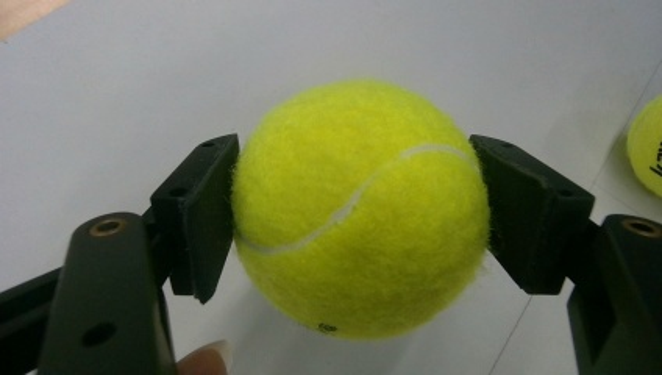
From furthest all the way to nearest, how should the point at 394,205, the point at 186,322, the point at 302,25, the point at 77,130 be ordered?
the point at 302,25, the point at 77,130, the point at 186,322, the point at 394,205

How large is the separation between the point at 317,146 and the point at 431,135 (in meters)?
0.027

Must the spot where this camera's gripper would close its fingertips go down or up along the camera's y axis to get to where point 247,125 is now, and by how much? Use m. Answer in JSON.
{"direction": "up", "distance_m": 0.028}

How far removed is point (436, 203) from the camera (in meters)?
0.074

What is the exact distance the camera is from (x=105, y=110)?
17.6cm

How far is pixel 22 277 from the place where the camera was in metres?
0.144

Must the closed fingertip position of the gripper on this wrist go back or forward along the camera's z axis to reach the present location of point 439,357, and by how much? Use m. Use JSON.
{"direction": "forward", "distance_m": 0.039}

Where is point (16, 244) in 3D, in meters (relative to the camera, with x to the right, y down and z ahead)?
(-0.139, 0.025, 0.149)

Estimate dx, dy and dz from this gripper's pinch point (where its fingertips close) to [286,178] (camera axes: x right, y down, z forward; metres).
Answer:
(-0.015, 0.003, -0.029)

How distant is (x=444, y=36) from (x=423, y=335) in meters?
0.176

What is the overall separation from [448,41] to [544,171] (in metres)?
0.157

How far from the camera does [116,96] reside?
180 millimetres

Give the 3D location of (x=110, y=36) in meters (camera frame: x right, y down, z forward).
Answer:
(-0.128, -0.087, 0.194)

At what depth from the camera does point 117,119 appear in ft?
0.574

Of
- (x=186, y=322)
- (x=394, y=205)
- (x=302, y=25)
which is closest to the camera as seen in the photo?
(x=394, y=205)

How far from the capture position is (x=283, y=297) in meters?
0.086

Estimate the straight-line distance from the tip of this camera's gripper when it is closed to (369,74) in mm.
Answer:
110

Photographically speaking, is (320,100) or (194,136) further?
(194,136)

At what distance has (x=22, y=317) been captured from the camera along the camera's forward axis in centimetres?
6.3

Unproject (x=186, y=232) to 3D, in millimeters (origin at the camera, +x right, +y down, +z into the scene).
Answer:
(-32, 10, 76)

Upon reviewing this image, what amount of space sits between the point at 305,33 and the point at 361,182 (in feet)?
0.534

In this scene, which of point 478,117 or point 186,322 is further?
point 478,117

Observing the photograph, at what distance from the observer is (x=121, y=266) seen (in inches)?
2.43

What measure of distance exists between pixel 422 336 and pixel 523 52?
0.186 meters

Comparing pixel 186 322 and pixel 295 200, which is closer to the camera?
pixel 295 200

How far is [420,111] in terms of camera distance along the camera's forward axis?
8.4 centimetres

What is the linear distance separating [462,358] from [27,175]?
21.9 centimetres
